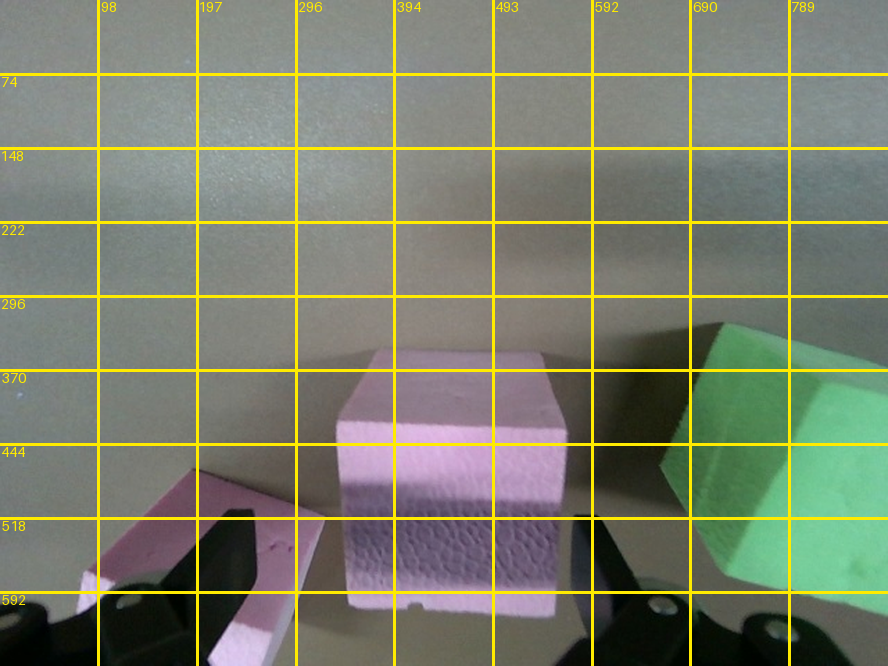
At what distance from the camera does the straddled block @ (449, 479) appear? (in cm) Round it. 14
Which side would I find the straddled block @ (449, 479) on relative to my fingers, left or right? right
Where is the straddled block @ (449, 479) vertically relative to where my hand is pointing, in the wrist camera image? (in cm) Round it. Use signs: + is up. +3
